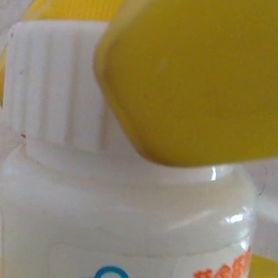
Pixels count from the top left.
Prompt: What's the straight distance from the surface at (48, 239) over to the surface at (213, 233) (inches)? Round it.
Response: 1 in

Prompt: What's the straight distance from the surface at (89, 248) over to the cap located at (57, 92) (inches)? Round it.
Response: 1 in

Prompt: What's the straight distance from the surface at (86, 37) over to the small white bottle located at (123, 229) (inches)? Round it.
Response: 1 in

Prompt: What's the straight distance from the surface at (215, 198) over to the surface at (102, 6) (inches)? Round it.
Response: 2 in

